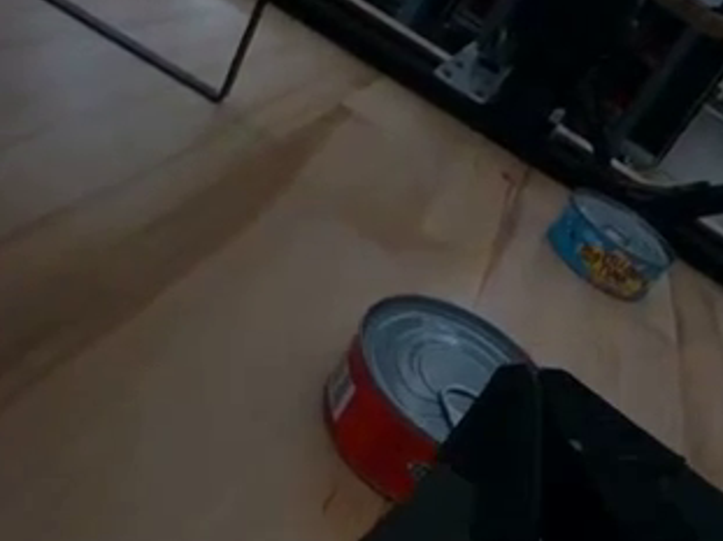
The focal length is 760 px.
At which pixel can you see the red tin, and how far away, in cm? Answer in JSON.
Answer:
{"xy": [426, 391], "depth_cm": 26.1}

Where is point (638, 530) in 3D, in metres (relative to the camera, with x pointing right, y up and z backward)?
(0.023, -0.022, -0.059)

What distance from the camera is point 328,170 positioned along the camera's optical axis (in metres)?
0.44

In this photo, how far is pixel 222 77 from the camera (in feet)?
1.55

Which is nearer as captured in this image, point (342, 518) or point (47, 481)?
point (47, 481)

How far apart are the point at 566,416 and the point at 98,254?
243 millimetres

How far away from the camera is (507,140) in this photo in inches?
24.59

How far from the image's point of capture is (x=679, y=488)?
65 millimetres

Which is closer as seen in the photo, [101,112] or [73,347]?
[73,347]

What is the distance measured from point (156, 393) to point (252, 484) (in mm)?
43

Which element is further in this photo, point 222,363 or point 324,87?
point 324,87

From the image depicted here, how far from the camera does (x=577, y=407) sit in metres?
0.09

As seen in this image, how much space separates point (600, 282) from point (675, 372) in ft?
0.26

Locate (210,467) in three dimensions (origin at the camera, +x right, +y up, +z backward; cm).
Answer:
(-4.5, -6.0, -23.6)

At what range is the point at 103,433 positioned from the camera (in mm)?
231

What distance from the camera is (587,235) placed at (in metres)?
0.48

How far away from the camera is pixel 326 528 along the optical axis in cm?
23.6

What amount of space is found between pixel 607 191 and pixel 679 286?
10.7 centimetres
